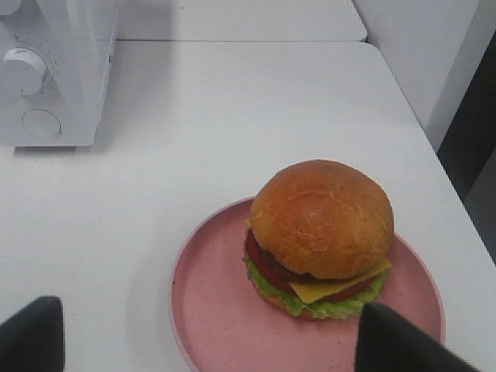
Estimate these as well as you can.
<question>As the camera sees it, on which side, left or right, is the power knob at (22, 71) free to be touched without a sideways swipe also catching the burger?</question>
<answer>left</answer>
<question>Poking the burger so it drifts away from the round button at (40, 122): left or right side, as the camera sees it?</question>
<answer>left</answer>
